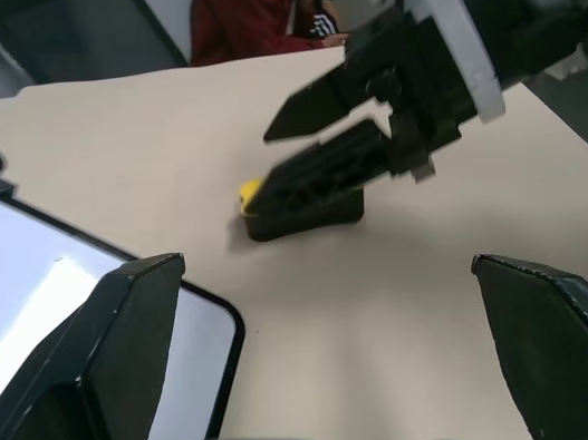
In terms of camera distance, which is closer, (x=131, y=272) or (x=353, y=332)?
(x=131, y=272)

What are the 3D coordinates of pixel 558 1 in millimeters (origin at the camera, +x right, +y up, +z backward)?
(94, 78, -156)

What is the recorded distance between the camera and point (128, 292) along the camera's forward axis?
0.071 m

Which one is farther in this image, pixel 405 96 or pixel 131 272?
pixel 405 96

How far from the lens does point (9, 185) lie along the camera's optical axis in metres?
0.167

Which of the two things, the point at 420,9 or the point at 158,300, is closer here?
the point at 158,300

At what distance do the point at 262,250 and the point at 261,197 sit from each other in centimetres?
4.2

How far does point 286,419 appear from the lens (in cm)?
16.9

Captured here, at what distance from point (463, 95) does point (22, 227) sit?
0.174 m

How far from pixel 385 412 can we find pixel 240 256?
0.384 ft

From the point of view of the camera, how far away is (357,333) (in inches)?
7.83

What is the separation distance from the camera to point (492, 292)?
3.77 inches

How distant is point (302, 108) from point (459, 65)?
7.5 cm

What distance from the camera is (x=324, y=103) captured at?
0.675 ft

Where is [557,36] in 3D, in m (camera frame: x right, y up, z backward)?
(0.096, 0.067, -0.159)

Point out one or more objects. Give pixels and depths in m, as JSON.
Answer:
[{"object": "eraser", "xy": [251, 194], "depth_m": 0.242}]

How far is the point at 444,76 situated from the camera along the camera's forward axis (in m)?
0.168

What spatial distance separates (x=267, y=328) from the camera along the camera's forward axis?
0.677ft
